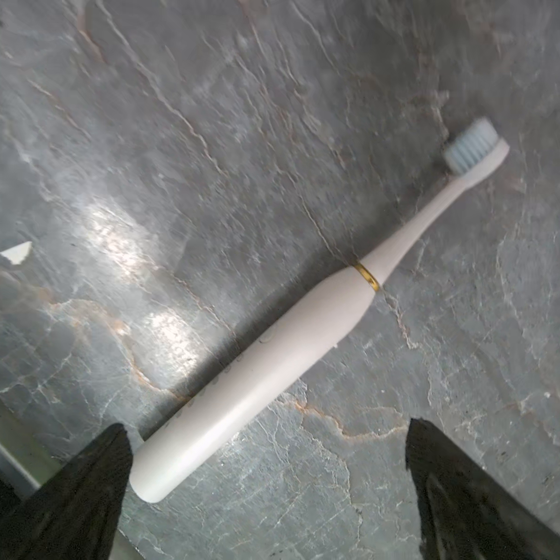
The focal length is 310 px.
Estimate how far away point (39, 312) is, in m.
0.13
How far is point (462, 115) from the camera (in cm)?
13.3
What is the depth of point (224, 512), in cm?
18.0
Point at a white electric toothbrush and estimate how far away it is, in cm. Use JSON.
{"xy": [322, 318], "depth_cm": 12.9}
